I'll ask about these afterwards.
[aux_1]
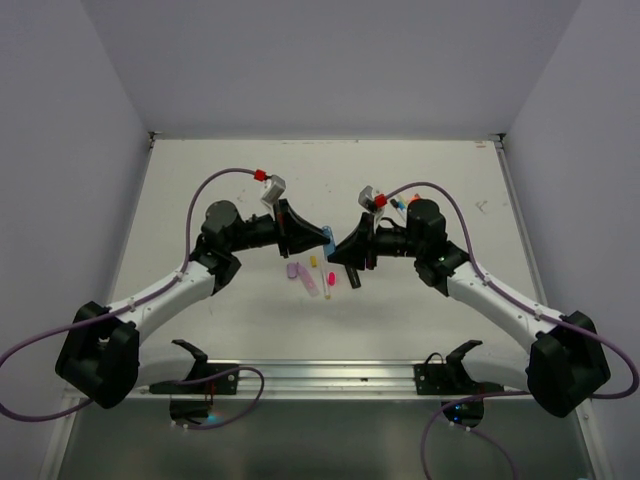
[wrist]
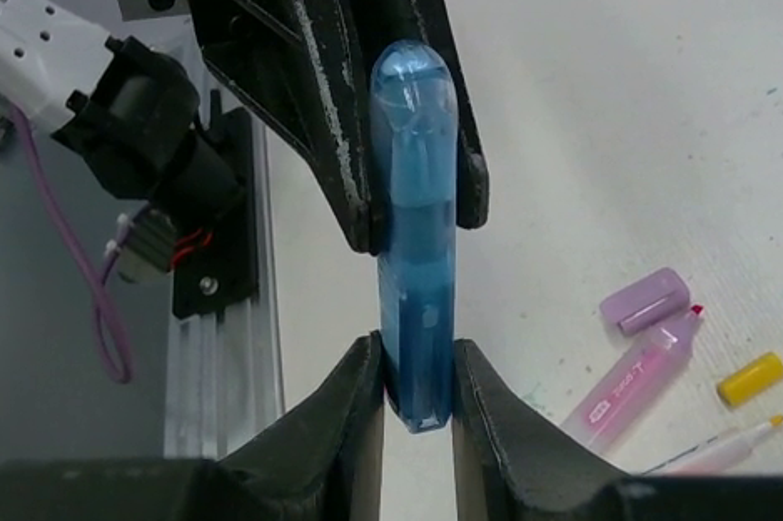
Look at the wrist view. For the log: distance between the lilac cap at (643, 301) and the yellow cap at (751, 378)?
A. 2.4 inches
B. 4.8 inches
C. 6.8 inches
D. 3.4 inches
A
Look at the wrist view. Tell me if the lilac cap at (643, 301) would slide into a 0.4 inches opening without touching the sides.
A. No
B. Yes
A
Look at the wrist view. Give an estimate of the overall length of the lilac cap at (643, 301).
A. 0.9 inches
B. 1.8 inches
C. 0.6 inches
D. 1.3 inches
B
